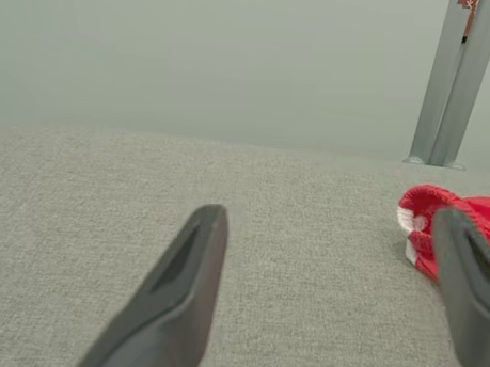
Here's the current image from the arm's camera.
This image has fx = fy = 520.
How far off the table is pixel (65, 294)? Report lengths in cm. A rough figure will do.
Approx. 0 cm.
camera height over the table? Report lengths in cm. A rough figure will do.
Approx. 20 cm.
